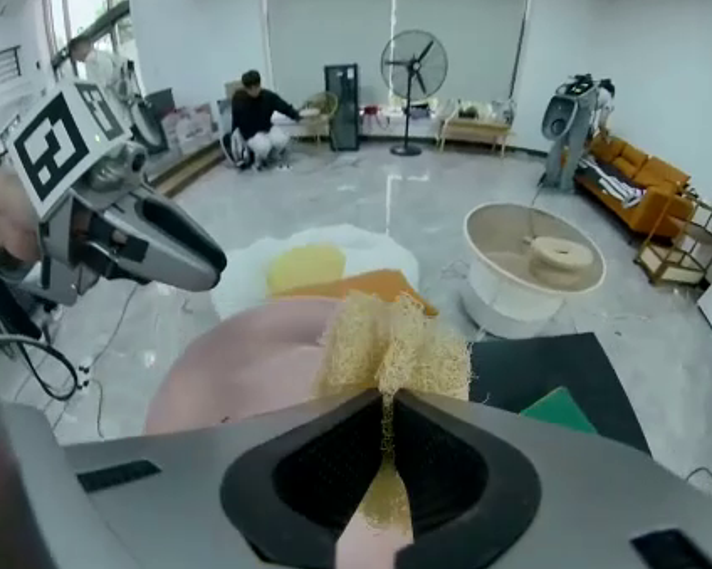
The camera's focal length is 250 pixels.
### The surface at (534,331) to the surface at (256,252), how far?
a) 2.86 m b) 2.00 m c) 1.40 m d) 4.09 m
c

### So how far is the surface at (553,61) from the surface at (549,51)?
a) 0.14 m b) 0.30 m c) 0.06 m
a

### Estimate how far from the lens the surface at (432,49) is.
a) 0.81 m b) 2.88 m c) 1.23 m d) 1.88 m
d

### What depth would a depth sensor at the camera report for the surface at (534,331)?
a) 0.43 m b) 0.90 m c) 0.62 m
b

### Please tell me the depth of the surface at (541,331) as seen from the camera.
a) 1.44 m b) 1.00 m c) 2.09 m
b

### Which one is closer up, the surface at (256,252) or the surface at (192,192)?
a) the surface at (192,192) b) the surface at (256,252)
b

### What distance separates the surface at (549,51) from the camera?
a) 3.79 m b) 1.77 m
b

